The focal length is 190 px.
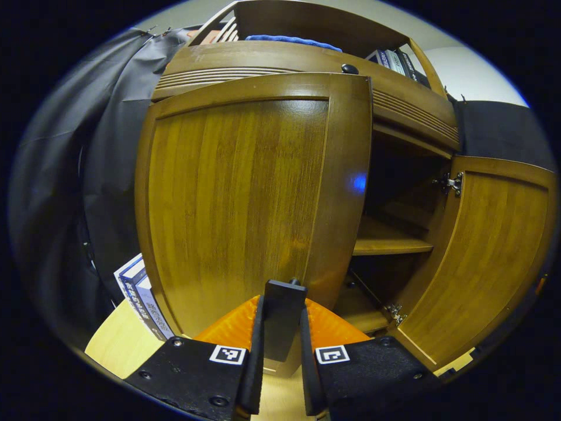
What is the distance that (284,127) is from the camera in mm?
106

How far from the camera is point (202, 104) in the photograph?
101 millimetres

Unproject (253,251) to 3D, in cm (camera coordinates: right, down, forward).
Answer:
(-1.9, 3.3, 13.0)

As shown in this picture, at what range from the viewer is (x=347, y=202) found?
10.8 centimetres

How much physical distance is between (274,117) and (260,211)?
0.230ft

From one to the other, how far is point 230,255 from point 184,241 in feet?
0.129

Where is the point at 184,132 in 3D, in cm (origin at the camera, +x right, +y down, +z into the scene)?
(-6.6, -6.1, 10.7)

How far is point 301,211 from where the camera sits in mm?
120

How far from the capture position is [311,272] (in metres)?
0.121

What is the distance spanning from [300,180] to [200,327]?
205 millimetres

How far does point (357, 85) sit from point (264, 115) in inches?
2.68

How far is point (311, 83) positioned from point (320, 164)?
63mm

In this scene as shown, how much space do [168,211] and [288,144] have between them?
0.339 ft

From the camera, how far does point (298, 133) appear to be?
0.349 ft

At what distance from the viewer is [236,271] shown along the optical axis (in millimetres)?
135

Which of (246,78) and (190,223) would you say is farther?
(190,223)

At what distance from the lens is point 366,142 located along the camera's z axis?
9.7 centimetres

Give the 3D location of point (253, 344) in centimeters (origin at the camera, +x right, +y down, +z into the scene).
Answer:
(-1.3, 7.3, 6.8)

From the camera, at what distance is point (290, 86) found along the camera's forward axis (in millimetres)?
95
